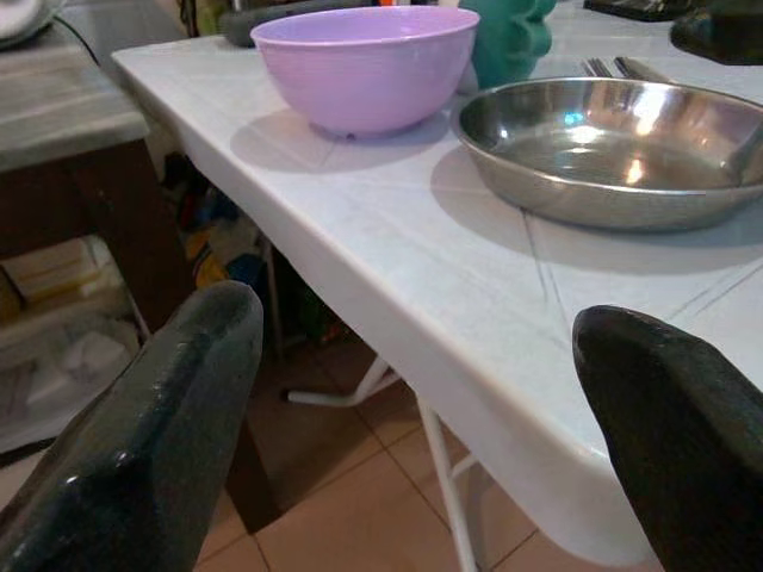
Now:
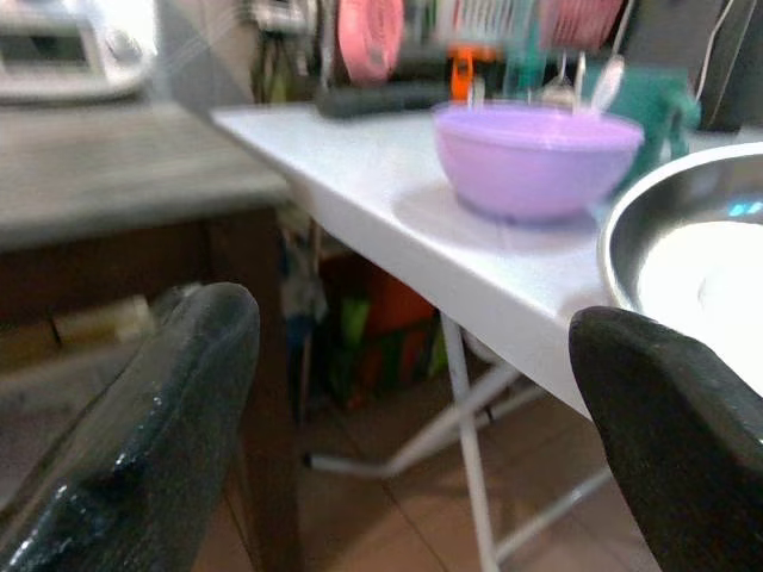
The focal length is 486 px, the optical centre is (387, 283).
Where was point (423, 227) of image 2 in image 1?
[258, 151]
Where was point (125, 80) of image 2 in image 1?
[9, 23]
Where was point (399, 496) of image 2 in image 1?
[374, 422]
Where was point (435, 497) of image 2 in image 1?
[409, 422]
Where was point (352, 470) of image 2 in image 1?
[325, 402]
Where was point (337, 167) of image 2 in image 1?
[207, 97]
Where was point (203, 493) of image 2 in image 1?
on the gripper
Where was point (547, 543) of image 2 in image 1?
hidden
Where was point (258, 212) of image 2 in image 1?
[121, 154]
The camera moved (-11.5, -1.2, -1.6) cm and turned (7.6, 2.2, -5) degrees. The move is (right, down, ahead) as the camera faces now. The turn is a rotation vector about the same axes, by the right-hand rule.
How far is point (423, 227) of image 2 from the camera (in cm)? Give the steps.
In image 1: (258, 151)
Lens distortion: small
With the camera's turn undone = (258, 151) rotated by (-7.6, -2.2, 5) degrees = (251, 206)
Parallax in x = 251 - 423 = -172 px
Pixels from centre = 251 - 387 = -136 px
Depth = (focal length * move right - pixels from centre * move ahead) / parallax = (486 * (-11.5) - (-136) * (-1.6)) / (-172) = (-5589 - 217.6) / (-172) = -5806.6 / (-172) = 33.8 cm
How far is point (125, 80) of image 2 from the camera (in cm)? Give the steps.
In image 1: (9, 23)
Lens distortion: small
With the camera's turn undone = (9, 23) rotated by (-7.6, -2.2, 5) degrees = (25, 64)
Parallax in x = 25 - 125 = -100 px
Pixels from centre = 25 - 387 = -362 px
Depth = (focal length * move right - pixels from centre * move ahead) / parallax = (486 * (-11.5) - (-362) * (-1.6)) / (-100) = (-5589 - 579.2) / (-100) = -6168.2 / (-100) = 61.7 cm
